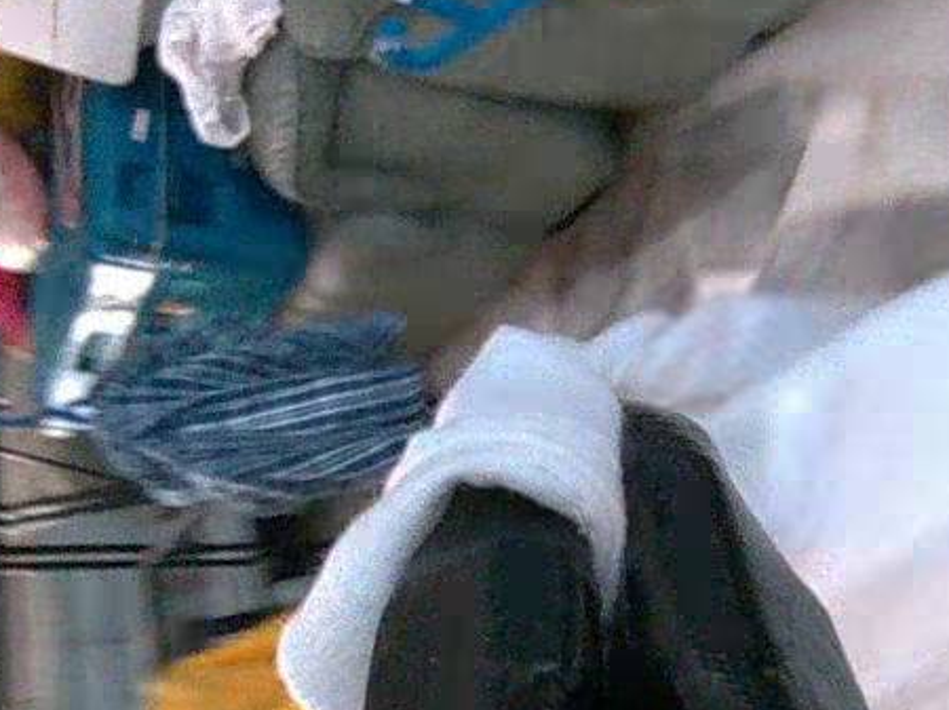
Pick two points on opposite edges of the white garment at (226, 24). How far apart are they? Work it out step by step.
Physical span ≈ 11.7 cm
Endpoints: (167, 8), (270, 36)
Span in pixels = sqrt((270 - 167)^2 + (36 - 8)^2) = 107 px
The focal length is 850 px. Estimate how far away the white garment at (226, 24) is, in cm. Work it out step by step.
Depth = focal length * physical span / span in pixels = 850 * 11.7 / 107 = 92.9 cm
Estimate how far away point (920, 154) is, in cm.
92.4
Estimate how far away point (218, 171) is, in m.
1.052
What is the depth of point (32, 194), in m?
1.108
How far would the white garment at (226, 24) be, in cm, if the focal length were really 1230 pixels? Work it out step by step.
Depth = focal length * physical span / span in pixels = 1230 * 11.7 / 107 = 134.5 cm
